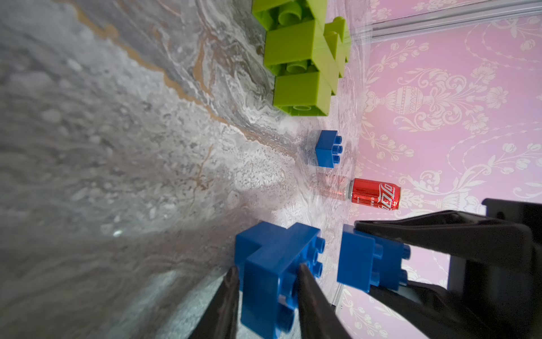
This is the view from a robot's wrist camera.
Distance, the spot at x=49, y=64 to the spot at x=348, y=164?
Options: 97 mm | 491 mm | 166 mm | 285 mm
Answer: 491 mm
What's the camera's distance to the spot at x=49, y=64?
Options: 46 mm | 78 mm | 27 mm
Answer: 46 mm
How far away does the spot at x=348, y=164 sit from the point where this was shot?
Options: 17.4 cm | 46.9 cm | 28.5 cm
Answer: 46.9 cm
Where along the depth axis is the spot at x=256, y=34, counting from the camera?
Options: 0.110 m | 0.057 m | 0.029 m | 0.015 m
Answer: 0.110 m
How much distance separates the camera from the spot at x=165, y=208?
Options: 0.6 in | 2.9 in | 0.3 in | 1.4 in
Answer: 2.9 in
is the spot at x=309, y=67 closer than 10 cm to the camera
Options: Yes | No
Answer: No
